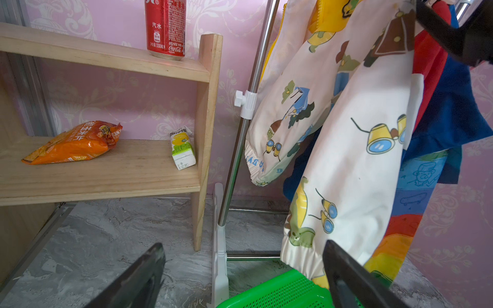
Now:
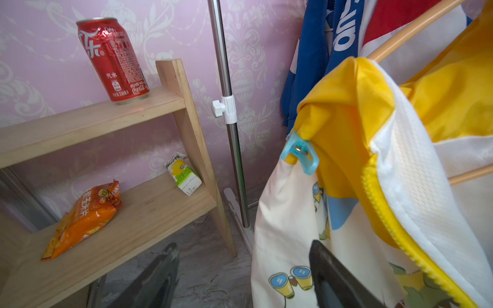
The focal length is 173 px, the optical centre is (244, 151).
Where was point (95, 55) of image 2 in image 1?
[150, 1]
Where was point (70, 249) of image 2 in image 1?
[52, 164]
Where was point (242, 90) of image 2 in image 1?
hidden
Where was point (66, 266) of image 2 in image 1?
[40, 177]
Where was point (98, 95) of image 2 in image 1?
[139, 43]
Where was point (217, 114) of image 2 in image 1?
[236, 104]
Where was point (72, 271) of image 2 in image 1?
[43, 184]
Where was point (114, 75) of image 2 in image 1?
[159, 26]
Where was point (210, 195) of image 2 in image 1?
[197, 178]
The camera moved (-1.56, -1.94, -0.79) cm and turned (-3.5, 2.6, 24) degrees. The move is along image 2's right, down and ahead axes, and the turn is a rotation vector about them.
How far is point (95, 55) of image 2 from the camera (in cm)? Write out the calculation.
In image 1: (150, 1)
Lens distortion: small, but non-square pixels can throw off triangulation
Estimated depth ≈ 26.1 cm
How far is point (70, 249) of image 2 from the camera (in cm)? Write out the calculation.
In image 1: (52, 164)
Lens distortion: small, but non-square pixels can throw off triangulation
Estimated depth ≈ 33.7 cm
